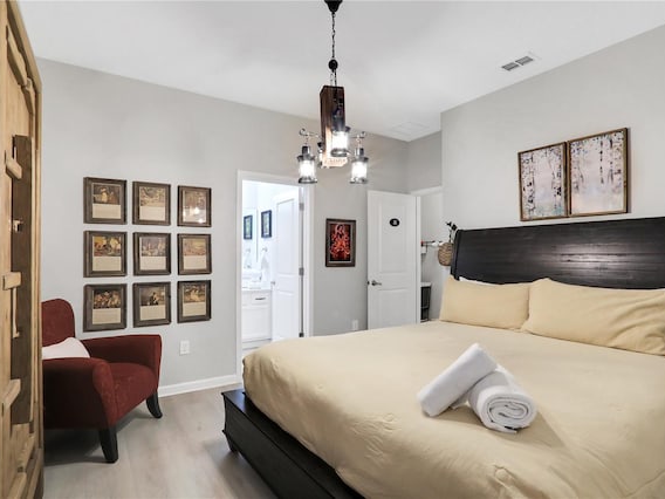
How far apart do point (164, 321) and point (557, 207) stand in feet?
11.5

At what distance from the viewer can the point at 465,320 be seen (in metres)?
3.24

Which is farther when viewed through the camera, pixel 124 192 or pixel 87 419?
pixel 124 192

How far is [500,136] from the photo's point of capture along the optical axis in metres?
3.72

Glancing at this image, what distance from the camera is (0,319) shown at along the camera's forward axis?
1182 millimetres

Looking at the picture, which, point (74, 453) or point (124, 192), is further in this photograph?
point (124, 192)

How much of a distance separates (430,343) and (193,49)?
269 centimetres

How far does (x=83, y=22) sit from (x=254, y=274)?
160 inches

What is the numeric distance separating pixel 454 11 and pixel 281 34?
3.77 feet

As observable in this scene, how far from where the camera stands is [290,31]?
2776mm

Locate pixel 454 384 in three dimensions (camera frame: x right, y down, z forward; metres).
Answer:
(0.43, 0.48, 1.43)

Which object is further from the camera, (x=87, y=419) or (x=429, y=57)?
(x=429, y=57)

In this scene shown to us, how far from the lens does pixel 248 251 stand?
22.0 feet

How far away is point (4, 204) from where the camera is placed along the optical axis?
130cm

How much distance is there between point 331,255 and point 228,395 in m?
2.28

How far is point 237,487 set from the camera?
2.23m

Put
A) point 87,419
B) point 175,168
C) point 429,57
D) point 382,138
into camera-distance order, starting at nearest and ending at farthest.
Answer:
point 87,419 → point 429,57 → point 175,168 → point 382,138

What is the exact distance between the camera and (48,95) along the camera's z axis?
326cm

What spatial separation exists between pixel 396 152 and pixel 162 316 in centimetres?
333

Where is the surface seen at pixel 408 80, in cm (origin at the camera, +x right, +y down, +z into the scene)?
(66, -147, 354)

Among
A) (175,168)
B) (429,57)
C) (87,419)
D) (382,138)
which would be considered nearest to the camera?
(87,419)

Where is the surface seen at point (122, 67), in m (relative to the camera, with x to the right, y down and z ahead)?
(-1.70, -1.48, 3.37)

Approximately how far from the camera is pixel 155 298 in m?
3.67
